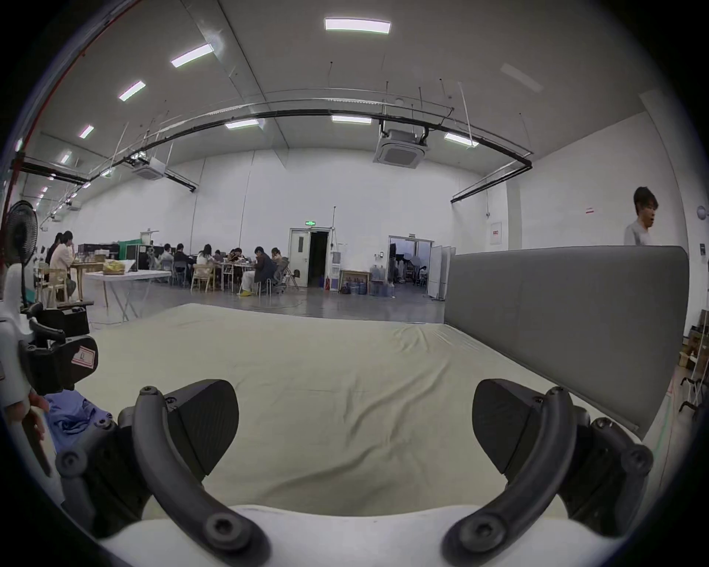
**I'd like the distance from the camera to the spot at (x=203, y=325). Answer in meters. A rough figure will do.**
0.93 m.

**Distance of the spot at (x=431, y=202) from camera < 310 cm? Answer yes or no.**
No.

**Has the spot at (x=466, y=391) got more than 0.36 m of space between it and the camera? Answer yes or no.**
Yes.

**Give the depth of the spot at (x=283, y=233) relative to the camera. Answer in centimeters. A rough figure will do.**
712 cm.

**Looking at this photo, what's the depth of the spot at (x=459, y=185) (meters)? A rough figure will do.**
7.33 m.

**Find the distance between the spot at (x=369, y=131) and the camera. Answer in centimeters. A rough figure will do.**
577 cm.

